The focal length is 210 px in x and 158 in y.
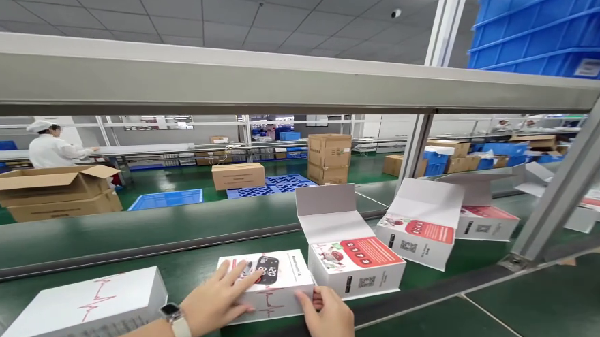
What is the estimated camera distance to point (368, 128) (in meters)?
5.65

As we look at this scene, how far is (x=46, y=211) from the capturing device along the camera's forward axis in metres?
1.67

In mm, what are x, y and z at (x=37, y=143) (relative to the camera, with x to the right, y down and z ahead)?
(-2509, -317, 1835)

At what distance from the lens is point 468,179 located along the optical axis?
0.71m

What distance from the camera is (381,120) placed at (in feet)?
19.36

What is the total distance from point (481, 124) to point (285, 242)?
771.3cm

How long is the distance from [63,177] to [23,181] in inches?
12.98

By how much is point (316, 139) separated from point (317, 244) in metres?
2.66

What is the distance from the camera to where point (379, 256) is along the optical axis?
41.9 cm

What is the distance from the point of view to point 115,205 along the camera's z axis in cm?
196.8

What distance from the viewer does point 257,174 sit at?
254.8cm

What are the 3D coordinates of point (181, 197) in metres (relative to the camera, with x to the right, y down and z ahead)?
(-0.828, 0.267, 1.398)

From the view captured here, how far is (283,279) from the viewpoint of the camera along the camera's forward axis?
340 mm

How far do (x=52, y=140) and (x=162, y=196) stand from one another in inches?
62.70

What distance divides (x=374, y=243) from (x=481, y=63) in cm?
55.4

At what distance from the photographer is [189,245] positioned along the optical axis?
1.820 ft

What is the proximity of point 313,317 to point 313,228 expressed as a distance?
0.742ft

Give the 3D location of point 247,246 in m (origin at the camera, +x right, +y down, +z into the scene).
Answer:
(-0.152, 0.300, 0.582)
